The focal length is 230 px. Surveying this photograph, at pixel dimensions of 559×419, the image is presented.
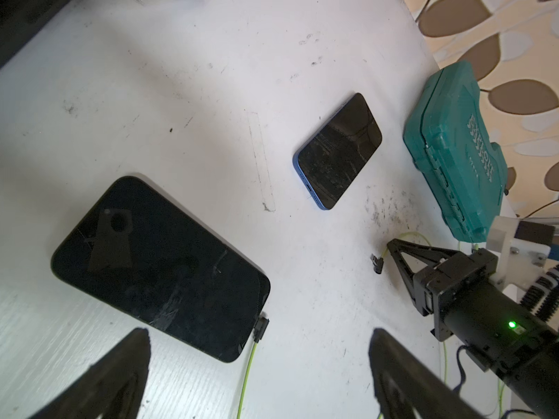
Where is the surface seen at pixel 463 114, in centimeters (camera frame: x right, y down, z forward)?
(28.0, -13.6, 38.4)

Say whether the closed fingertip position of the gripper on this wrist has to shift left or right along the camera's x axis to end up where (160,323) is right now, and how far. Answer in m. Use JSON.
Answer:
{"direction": "left", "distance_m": 0.075}

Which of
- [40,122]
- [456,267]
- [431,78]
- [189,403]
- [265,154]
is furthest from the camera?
[431,78]

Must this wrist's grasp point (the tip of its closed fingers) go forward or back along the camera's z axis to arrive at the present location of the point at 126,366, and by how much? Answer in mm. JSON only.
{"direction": "back", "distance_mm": 20}

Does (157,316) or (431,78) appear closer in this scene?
(157,316)

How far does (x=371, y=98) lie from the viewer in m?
0.34

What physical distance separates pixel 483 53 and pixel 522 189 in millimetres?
409

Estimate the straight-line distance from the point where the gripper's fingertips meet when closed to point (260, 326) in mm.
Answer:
117

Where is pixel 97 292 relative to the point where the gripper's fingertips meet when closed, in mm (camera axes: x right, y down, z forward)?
(-105, -2, 41)

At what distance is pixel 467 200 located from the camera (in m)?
0.39

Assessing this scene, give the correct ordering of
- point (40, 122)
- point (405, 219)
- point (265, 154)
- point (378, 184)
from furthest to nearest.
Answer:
point (405, 219), point (378, 184), point (265, 154), point (40, 122)

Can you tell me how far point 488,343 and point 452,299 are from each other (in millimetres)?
42

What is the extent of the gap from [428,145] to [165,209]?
366mm

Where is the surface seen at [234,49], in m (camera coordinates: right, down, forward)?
(-0.042, -0.138, 0.213)

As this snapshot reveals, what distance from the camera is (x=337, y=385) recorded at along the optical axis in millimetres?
259

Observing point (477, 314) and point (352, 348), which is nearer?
point (477, 314)

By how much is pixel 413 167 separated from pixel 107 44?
411 mm

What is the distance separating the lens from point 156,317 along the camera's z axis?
6.09 inches

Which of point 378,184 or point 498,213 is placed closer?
point 378,184

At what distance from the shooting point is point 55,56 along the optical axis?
0.444 feet

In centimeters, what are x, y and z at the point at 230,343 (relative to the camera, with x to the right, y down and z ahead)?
(-4.0, 10.0, 18.5)

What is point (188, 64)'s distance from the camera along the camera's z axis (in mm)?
187

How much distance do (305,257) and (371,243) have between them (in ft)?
0.37

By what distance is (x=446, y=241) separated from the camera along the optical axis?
1.449 ft

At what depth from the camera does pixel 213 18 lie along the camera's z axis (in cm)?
20.3

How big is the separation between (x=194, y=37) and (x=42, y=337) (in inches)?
8.86

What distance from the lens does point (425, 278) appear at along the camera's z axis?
268mm
